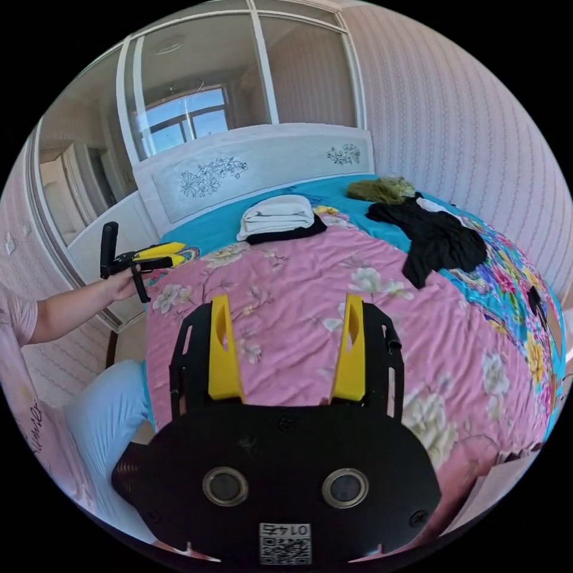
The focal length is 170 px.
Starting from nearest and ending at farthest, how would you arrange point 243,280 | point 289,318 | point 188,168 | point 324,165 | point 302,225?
point 289,318
point 243,280
point 302,225
point 188,168
point 324,165

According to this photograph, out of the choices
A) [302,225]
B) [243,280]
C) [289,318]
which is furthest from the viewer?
[302,225]

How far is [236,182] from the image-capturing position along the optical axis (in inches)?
33.70

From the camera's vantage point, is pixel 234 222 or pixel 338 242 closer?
pixel 338 242

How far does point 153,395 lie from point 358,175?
5.840ft

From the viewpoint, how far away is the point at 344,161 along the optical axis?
1.055m

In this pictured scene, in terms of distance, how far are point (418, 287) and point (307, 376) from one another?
349mm

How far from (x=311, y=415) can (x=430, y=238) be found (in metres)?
0.716

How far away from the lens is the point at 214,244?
0.642m

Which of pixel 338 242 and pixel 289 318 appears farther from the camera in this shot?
pixel 338 242

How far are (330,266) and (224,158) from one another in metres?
0.907

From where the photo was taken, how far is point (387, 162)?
3.475 ft

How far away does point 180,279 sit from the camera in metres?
0.484

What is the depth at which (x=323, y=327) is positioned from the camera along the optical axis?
1.073ft

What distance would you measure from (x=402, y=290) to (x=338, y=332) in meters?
0.204

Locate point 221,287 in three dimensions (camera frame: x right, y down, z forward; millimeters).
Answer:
(-183, -18, 434)

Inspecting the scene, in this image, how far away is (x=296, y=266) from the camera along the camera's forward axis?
1.510 ft

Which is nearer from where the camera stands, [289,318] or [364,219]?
[289,318]

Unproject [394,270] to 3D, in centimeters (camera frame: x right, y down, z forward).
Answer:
(29.5, -6.6, 40.8)

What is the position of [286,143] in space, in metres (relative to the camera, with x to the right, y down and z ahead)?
(-0.010, -0.977, 0.835)

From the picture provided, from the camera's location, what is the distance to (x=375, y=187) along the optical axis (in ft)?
2.567

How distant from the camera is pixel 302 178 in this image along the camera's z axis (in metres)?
1.012

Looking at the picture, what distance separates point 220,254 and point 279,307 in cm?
34.1
